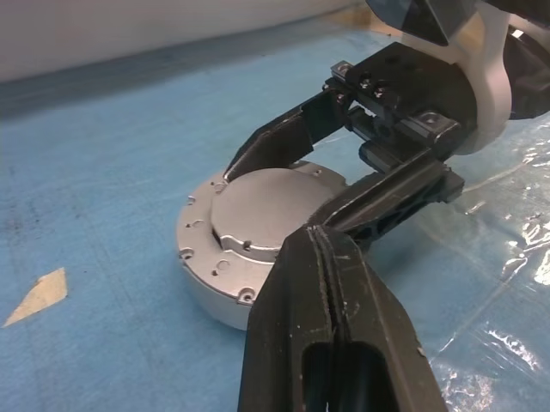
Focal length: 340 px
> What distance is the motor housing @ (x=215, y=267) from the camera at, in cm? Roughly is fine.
14 cm
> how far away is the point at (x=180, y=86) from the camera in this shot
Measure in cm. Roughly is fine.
45 cm
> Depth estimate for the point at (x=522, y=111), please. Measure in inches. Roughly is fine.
6 in
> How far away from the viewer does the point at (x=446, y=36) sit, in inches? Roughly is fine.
5 in
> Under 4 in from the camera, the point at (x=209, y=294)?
no
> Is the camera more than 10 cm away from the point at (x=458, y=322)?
yes
